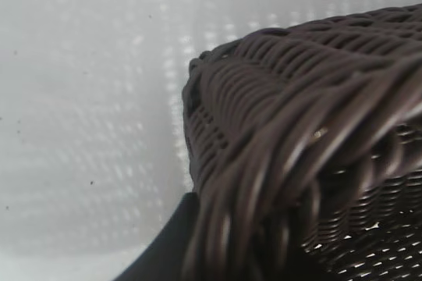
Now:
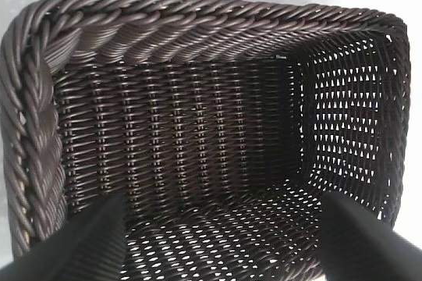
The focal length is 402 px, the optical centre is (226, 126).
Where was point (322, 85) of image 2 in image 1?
out of view
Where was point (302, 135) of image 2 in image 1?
out of view
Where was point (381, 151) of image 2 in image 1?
out of view
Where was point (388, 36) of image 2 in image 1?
out of view
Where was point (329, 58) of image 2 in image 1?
out of view
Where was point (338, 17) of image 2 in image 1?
out of view
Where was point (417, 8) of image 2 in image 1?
out of view
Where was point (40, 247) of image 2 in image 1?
on the gripper
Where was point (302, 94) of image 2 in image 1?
out of view
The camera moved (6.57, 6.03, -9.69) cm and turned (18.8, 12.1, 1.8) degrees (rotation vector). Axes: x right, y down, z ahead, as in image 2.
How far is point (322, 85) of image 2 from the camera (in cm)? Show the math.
Same point in image 1: out of view, so can't triangulate
Depth by eye: about 35.0 cm
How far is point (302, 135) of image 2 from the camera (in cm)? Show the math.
Same point in image 1: out of view, so can't triangulate
Depth by eye: about 37.4 cm
